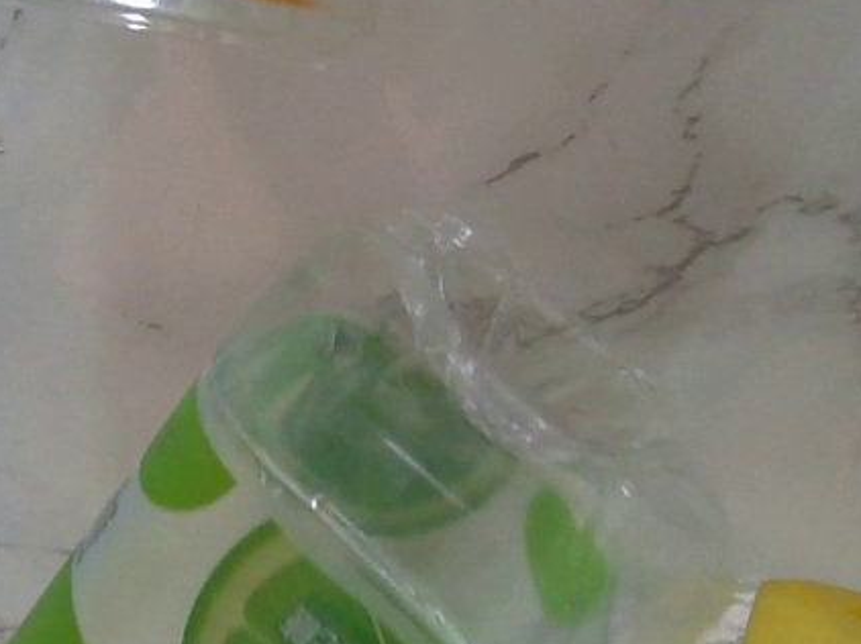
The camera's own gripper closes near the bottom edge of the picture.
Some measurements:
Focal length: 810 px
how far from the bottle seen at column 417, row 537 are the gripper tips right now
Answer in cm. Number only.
2.1
